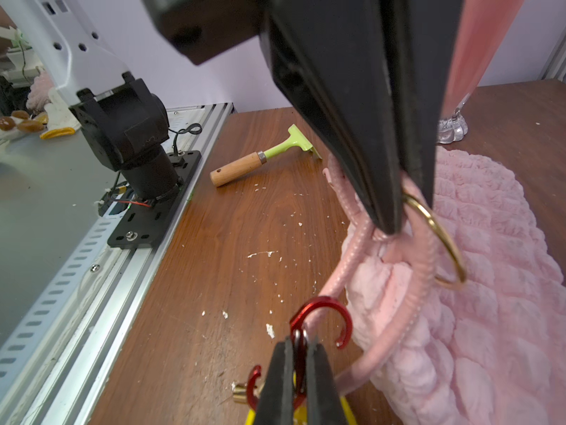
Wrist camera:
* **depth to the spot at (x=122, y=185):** 40.8 cm
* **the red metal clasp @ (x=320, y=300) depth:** 9.5 cm
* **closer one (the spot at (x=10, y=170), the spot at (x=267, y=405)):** the spot at (x=267, y=405)
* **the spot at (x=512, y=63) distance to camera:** 51.2 cm
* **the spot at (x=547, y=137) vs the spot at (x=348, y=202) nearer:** the spot at (x=348, y=202)
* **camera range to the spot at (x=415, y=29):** 6.2 cm
